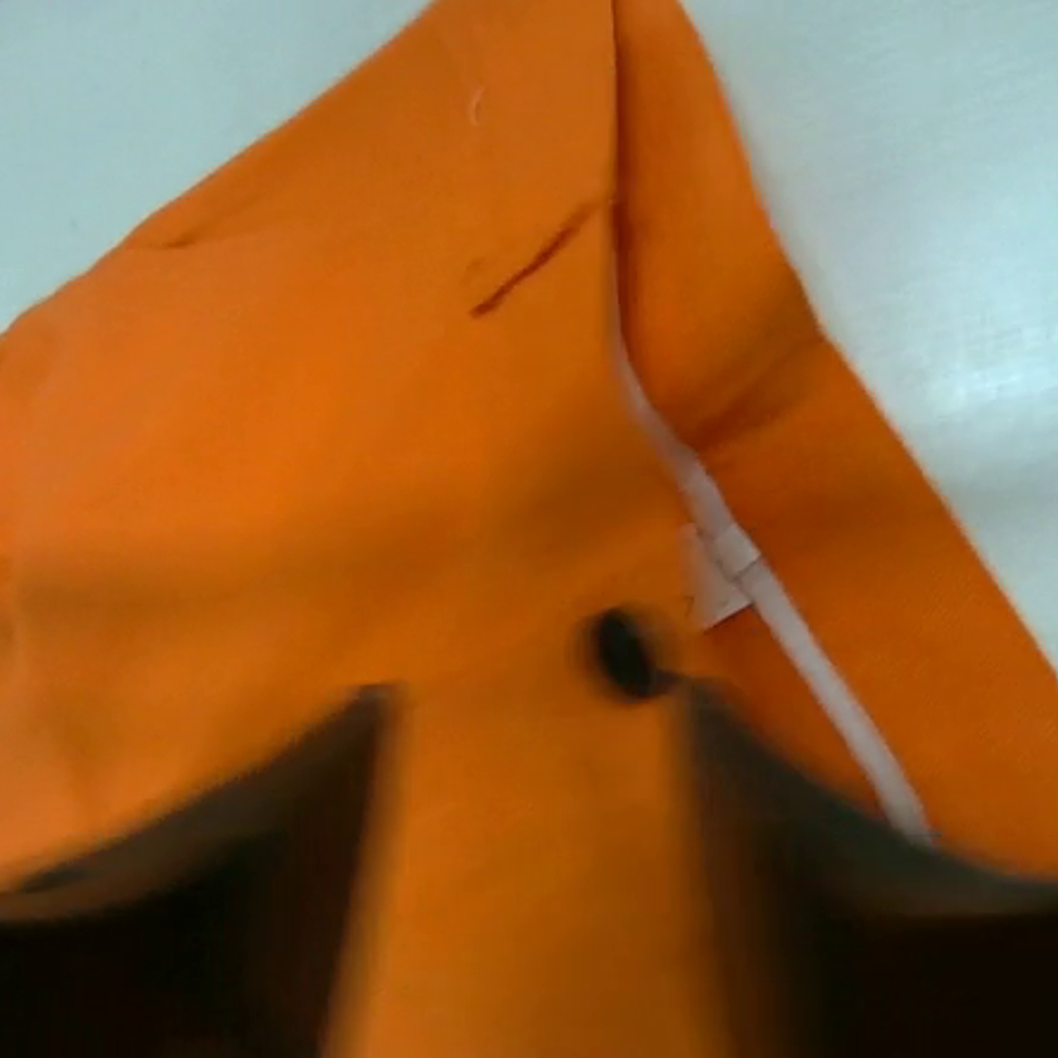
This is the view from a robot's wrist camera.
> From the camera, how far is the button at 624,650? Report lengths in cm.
About 23.6 cm.
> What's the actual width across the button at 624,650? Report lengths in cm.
About 1.5 cm.
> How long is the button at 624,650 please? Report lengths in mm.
About 24 mm.
